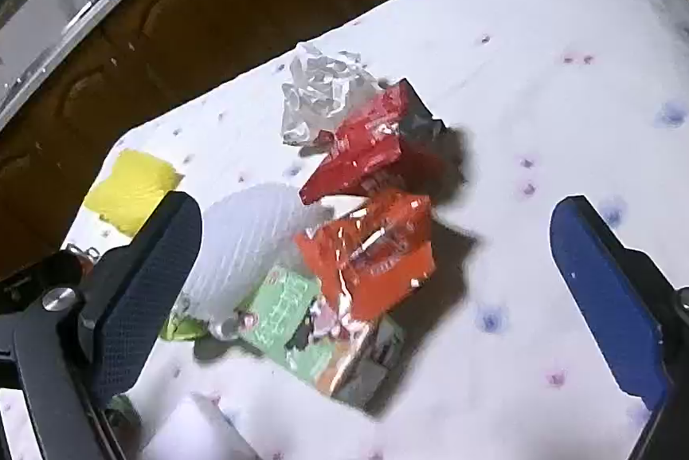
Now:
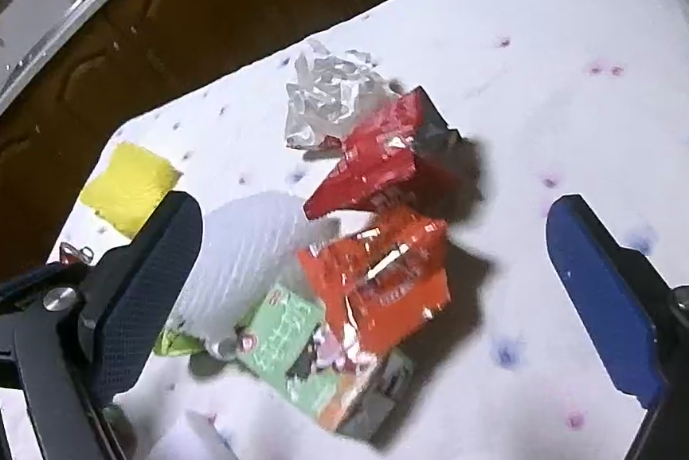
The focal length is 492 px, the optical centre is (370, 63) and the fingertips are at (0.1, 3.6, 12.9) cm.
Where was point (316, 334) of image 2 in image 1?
[313, 307]
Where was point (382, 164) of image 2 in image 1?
[371, 149]
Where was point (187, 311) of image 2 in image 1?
[191, 294]
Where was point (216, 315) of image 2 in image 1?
[218, 297]
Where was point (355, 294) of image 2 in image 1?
[348, 267]
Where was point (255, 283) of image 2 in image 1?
[254, 267]
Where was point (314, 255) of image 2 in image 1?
[310, 237]
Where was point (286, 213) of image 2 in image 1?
[283, 202]
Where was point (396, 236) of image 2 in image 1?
[384, 213]
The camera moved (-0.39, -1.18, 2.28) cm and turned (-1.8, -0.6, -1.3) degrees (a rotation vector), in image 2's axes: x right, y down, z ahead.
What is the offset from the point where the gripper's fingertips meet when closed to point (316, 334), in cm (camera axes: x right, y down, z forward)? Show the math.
Same point in image 1: (313, 307)
Lens distortion: too large to triangulate
Estimated depth ≈ 20.3 cm
Right of the camera ≈ -2.5 cm
Down from the camera ≈ 12.6 cm
Offset = (right, down, depth) - fingertips = (-2.5, 12.6, 20.3) - (0.1, 3.6, 12.9) = (-2.6, 9.0, 7.4) cm
Between the fingers? no
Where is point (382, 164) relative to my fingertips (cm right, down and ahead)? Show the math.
Same point in image 1: (371, 149)
Lens distortion: small
Corrected for the turn = (371, 149) rotated by (1.8, 0.6, 1.3) degrees = (374, 133)
Shift in y = 133 - 164 = -31 px
Pixels from centre = 133 - 63 = 70 px
Depth = (focal length × move down - pixels from centre × move ahead) / shift = (492 × (-1.18) - 70 × 2.28) / (-31) = (-580.56 - 159.6) / (-31) = -740.16 / (-31) = 23.9 cm
Right of the camera = (x - centre x) × depth / focal length = (382 - 370) × 23.9 / 492 = 0.6 cm
Down from the camera = (y - centre y) × depth / focal length = (164 - 63) × 23.9 / 492 = 4.9 cm
Offset = (right, down, depth) - fingertips = (0.6, 4.9, 23.9) - (0.1, 3.6, 12.9) = (0.5, 1.3, 11.0) cm
Between the fingers? no
